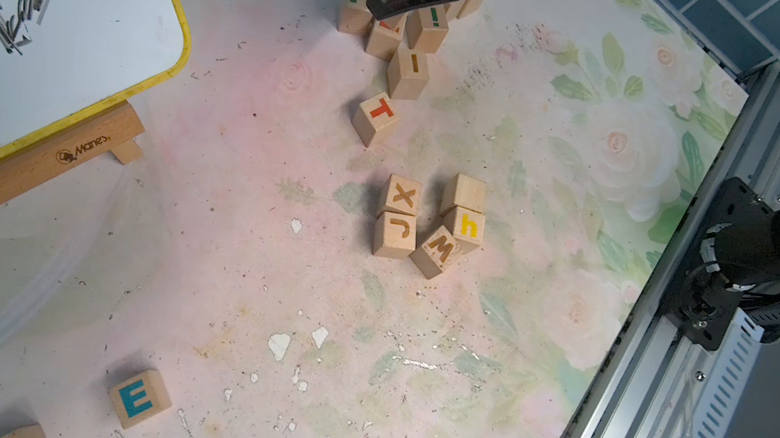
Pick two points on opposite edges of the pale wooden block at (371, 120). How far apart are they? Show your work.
Actual size ≈ 3.8 cm
Opposite edges: (356, 130), (393, 108)
Size in the image = sqrt((393 - 356)^2 + (130 - 108)^2) = 43 px
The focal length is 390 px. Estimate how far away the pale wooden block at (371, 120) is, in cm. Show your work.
Distance = focal length * actual size / size in the image = 390 * 3.8 / 43 = 34.5 cm
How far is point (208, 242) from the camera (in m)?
0.327
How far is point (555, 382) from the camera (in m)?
0.369
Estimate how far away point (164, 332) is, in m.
0.308
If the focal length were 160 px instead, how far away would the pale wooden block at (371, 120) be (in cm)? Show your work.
Distance = focal length * actual size / size in the image = 160 * 3.8 / 43 = 14.1 cm
